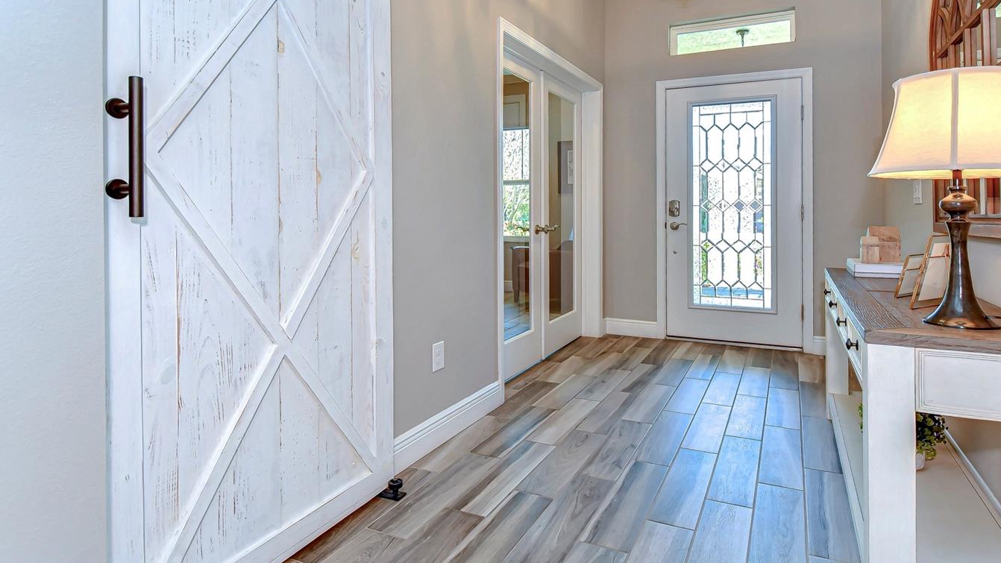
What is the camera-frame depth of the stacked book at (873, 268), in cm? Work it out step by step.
Opposite edges: (846, 266), (901, 271)
Actual size across the view ≈ 24.4 cm
Size in the image = √((901 − 846)² + (271 − 266)²) = 55 px
Focal length ≈ 560 px
Depth = focal length × actual size / size in the image = 560 × 24.4 / 55 = 248.4 cm
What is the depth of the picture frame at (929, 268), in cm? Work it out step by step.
Opposite edges: (944, 234), (924, 307)
Actual size across the view ≈ 23.5 cm
Size in the image = √((944 − 924)² + (307 − 234)²) = 76 px
Depth = focal length × actual size / size in the image = 560 × 23.5 / 76 = 173.2 cm
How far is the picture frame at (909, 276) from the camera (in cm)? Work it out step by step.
Opposite edges: (915, 253), (902, 297)
Actual size across the view ≈ 15.7 cm
Size in the image = √((915 − 902)² + (297 − 253)²) = 46 px
Depth = focal length × actual size / size in the image = 560 × 15.7 / 46 = 191.1 cm
